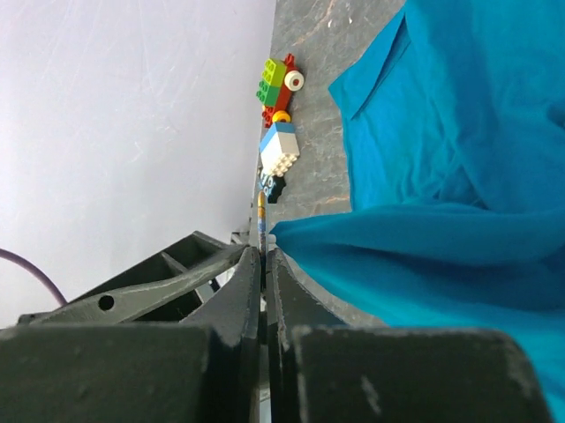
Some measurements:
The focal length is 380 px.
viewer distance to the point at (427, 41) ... 0.329 m.
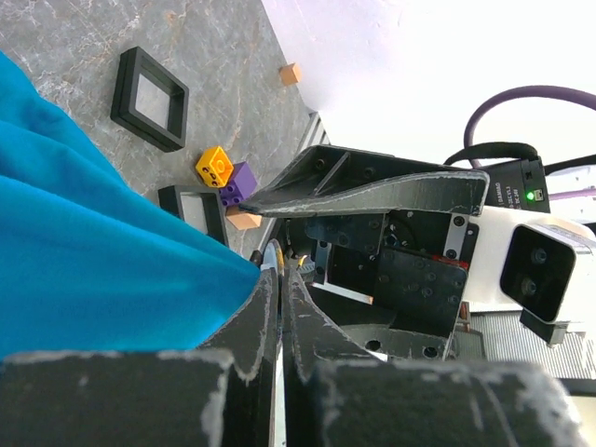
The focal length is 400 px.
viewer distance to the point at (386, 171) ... 0.224 m.
